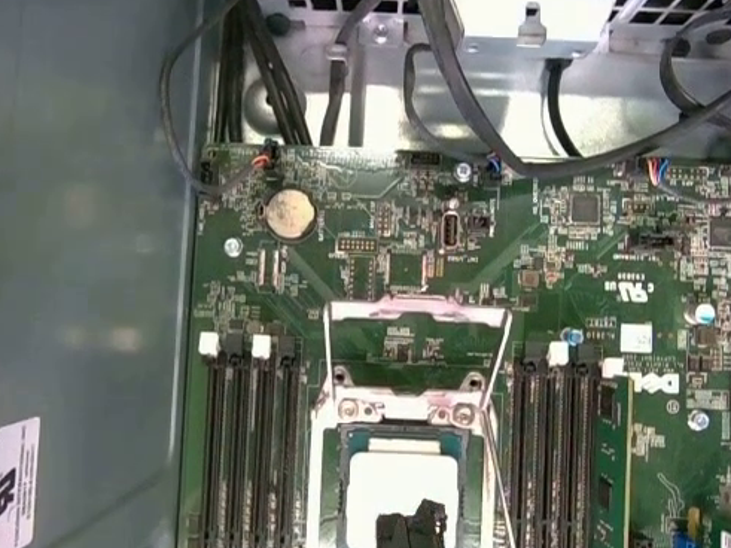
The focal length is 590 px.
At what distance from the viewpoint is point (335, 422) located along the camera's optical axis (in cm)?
23.8

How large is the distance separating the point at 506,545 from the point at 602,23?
0.19 meters

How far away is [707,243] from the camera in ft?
0.81

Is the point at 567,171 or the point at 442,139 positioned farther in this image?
the point at 442,139

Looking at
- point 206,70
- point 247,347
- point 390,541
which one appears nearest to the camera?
point 390,541

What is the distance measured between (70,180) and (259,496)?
0.15 meters

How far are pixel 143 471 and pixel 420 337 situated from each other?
0.385 ft

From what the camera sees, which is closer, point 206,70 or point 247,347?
point 247,347

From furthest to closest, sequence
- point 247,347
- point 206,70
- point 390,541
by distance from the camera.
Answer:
point 206,70 → point 247,347 → point 390,541

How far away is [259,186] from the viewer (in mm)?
252

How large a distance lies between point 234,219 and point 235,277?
0.03 meters

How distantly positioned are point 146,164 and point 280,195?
0.188ft

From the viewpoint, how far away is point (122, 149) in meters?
0.19

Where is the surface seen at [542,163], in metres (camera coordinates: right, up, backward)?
(0.071, 0.045, -0.239)

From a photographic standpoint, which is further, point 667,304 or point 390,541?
point 667,304

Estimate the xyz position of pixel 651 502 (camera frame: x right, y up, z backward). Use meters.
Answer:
(0.118, -0.094, -0.237)

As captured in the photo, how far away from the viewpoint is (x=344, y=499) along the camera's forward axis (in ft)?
0.77

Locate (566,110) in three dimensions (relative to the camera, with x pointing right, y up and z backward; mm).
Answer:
(90, 73, -266)

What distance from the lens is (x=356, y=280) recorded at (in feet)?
0.81

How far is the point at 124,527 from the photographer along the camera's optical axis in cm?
19.4

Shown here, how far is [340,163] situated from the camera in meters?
0.25

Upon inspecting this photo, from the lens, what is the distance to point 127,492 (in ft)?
0.64

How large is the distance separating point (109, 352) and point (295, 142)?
0.13 meters
